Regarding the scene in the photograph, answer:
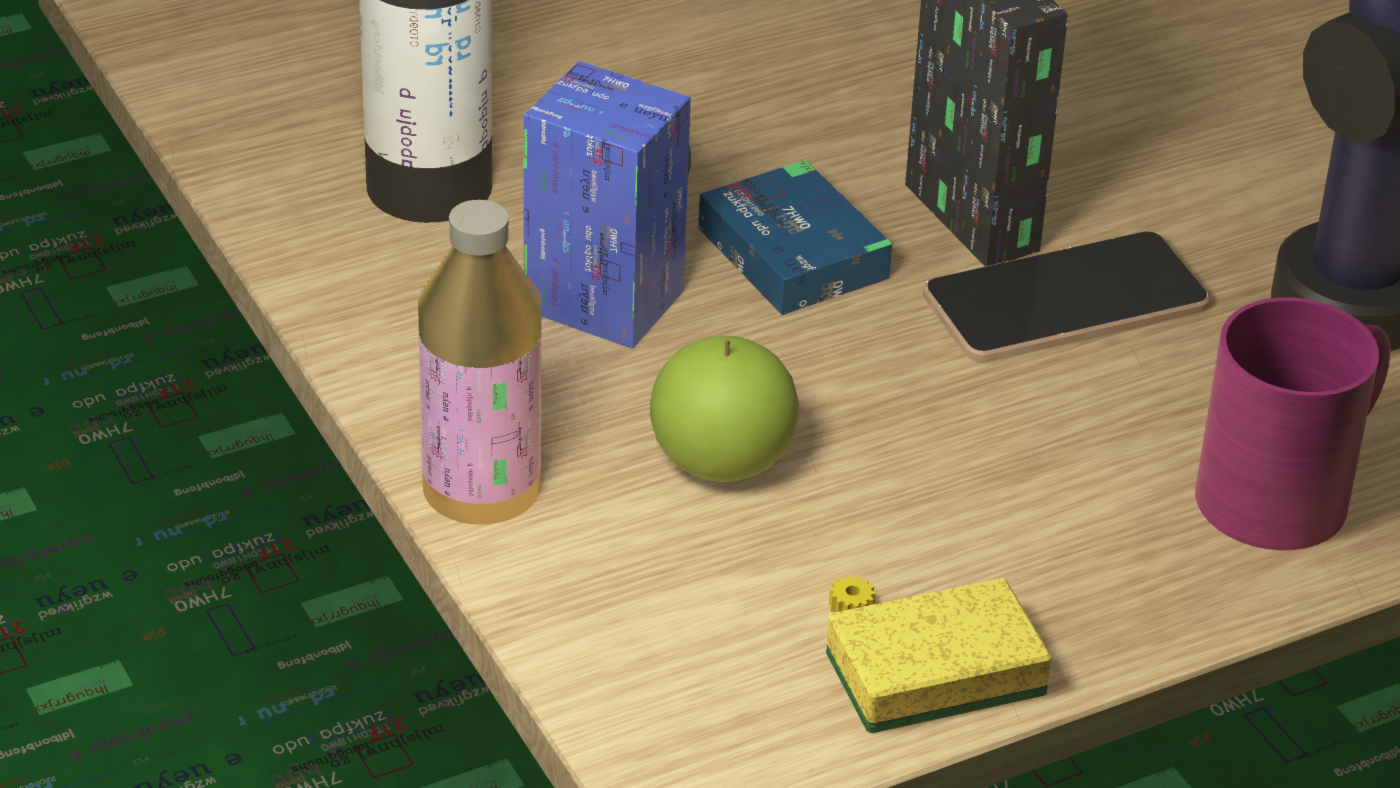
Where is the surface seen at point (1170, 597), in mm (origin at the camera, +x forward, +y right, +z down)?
(1788, 247, 107)

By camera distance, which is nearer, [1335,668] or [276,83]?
[276,83]

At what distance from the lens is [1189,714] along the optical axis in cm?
277.7

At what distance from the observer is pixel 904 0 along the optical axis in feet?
7.31

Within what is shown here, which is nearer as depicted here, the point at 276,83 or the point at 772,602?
the point at 772,602

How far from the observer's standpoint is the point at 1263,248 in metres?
2.03

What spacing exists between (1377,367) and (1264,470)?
0.11 metres

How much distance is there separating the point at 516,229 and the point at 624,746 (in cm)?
43.4

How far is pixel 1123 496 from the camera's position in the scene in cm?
185.0

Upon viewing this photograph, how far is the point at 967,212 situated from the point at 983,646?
0.37 meters

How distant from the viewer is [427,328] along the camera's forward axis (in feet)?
5.74

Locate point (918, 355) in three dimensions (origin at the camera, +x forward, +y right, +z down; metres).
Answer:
(1.940, 0.125, -0.022)

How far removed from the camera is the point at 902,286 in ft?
6.53

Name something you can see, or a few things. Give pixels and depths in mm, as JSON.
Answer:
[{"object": "box", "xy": [986, 119], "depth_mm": 1954}]

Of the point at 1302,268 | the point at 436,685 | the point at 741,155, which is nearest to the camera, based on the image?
the point at 1302,268

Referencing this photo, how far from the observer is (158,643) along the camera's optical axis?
2.80 meters

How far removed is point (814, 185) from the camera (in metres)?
2.02

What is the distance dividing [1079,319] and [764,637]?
12.67 inches
